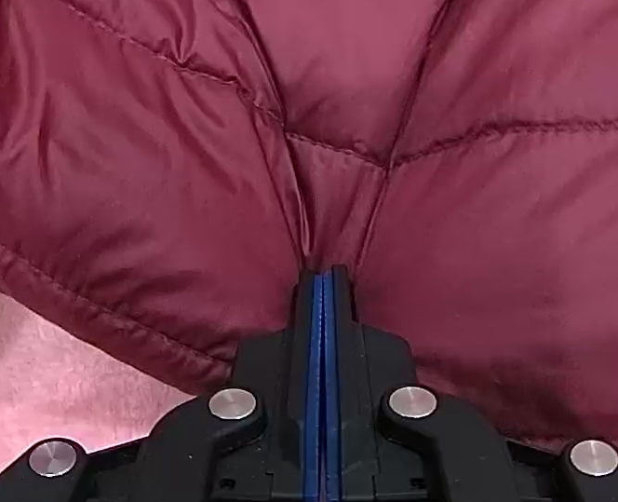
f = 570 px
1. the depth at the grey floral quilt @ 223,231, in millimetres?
There isn't a grey floral quilt in this view.
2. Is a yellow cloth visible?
No.
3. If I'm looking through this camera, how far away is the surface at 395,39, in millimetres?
Along the camera's viewing axis, the surface at 395,39 is 126 mm out.
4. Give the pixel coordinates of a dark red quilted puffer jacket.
513,101
